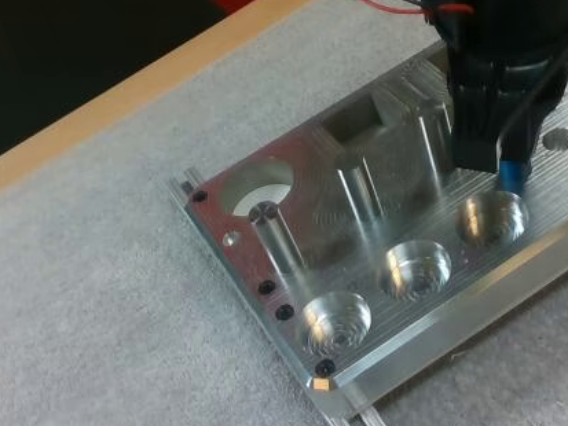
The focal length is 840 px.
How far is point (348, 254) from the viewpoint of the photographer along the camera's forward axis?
1.500ft

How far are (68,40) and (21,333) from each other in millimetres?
538

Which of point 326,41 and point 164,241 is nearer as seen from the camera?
point 164,241

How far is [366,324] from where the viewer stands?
1.390 feet

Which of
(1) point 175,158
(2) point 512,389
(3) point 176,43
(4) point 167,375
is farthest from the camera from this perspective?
(3) point 176,43

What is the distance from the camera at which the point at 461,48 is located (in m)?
0.360

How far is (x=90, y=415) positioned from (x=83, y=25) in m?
0.629

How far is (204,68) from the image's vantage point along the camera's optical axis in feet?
2.359

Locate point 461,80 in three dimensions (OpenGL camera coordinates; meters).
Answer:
(0.078, 0.059, -0.368)

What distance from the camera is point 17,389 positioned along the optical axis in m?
0.543

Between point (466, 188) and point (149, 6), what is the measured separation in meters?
0.689

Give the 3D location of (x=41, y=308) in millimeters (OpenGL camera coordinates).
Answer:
(-163, -65, -585)

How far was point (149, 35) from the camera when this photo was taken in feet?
3.525

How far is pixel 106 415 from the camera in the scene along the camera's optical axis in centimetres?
50.7

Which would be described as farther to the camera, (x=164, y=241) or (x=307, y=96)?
(x=307, y=96)

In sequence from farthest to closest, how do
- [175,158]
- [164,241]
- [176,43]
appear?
[176,43], [175,158], [164,241]

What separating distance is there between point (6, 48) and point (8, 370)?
543mm

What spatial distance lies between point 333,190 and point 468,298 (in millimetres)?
113

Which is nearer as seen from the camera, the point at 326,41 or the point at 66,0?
the point at 326,41

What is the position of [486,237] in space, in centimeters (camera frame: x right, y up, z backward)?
(10.7, -1.3, -43.8)

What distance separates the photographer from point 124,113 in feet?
2.333

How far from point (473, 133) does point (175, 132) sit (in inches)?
13.66

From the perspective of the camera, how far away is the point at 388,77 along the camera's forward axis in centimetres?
54.5
